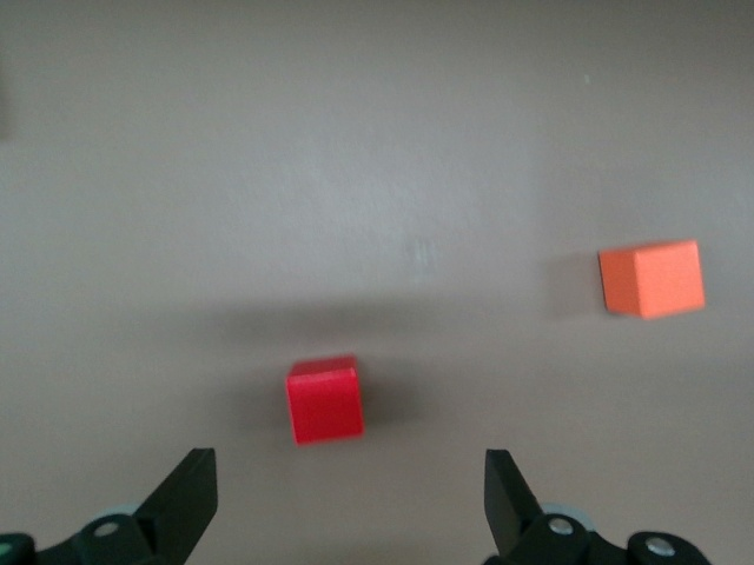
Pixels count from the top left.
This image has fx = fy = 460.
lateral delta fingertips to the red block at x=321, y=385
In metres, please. 0.031 metres to the left.
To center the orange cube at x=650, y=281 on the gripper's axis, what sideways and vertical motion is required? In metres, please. 0.206 metres to the right, then 0.052 metres up.
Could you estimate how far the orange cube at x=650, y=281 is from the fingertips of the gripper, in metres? Approximately 0.272 metres.
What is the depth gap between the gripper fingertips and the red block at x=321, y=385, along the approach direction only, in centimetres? Approximately 15.2 centimetres.
